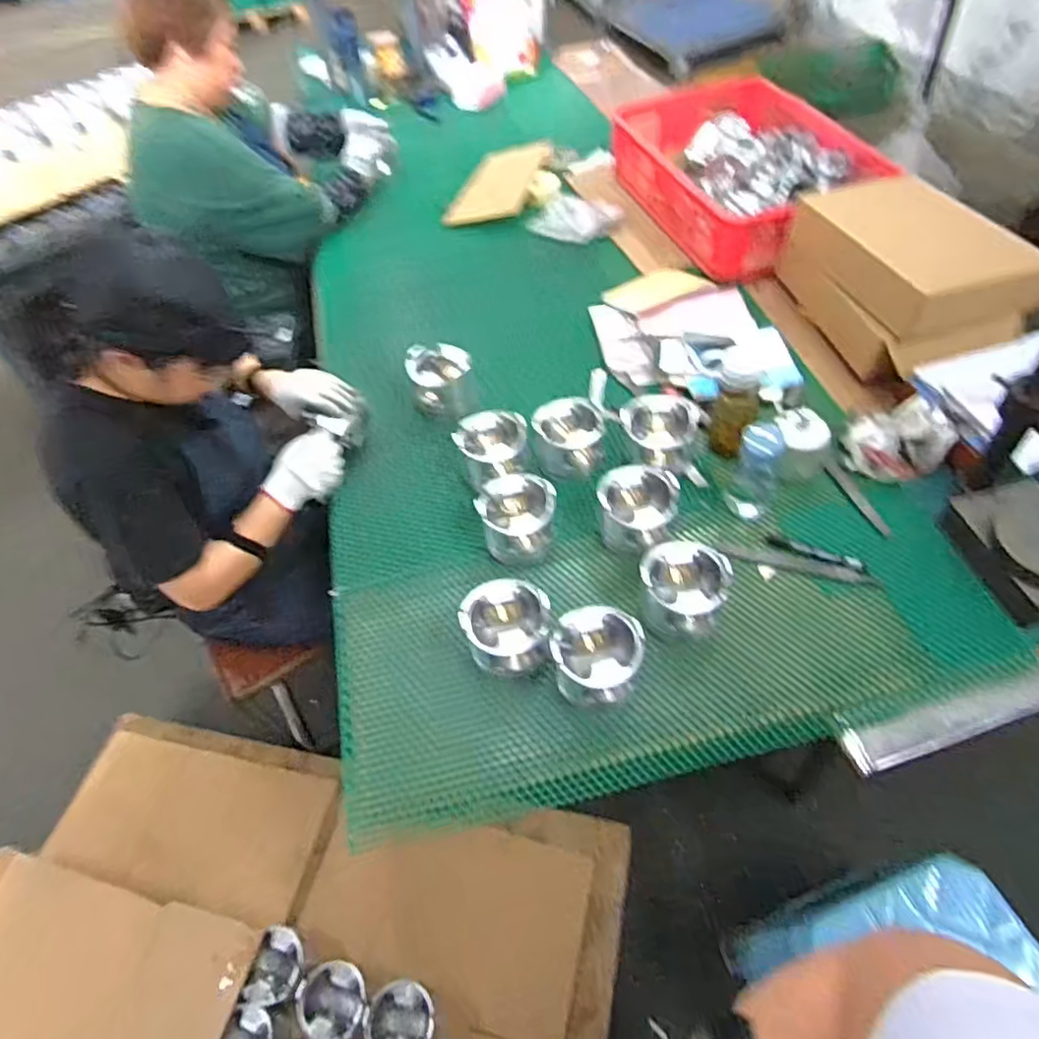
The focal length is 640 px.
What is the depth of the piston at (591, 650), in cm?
82.7
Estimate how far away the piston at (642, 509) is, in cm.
96.0
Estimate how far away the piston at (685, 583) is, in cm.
88.5
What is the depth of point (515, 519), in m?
0.93
